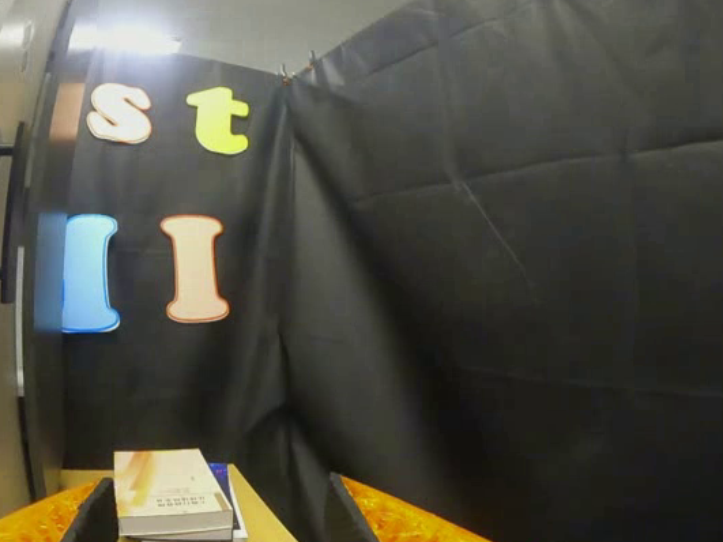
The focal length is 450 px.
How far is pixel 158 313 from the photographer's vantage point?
3.157 ft

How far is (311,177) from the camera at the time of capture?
123.7 cm

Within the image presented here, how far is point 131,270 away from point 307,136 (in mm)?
701

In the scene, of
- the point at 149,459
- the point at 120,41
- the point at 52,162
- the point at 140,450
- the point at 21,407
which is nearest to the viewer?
the point at 21,407

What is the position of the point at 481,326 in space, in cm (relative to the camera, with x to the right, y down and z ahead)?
(23.0, 11.0, 79.2)

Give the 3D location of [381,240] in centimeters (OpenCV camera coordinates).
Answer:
(4.9, -8.0, 100.7)

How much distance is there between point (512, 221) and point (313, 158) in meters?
0.685

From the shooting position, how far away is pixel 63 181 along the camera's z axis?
1.934ft

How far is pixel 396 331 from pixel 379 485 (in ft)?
1.333

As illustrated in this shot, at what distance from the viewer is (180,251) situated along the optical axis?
1.034 metres

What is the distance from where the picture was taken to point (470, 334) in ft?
2.656

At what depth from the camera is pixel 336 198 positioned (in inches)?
44.85

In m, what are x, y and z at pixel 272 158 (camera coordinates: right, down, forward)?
(-0.264, -0.408, 1.319)

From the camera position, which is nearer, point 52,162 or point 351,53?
point 52,162

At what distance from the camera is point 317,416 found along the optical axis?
1059mm

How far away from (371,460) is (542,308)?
1.819ft

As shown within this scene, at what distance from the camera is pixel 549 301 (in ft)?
2.287

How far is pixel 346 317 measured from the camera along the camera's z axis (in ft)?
3.472

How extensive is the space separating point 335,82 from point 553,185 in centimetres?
77.5

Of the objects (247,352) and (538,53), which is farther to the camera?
(247,352)

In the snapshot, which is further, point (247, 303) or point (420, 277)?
point (247, 303)

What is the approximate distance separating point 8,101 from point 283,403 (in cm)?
107.2

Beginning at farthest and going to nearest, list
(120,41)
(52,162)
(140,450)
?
(120,41) → (140,450) → (52,162)
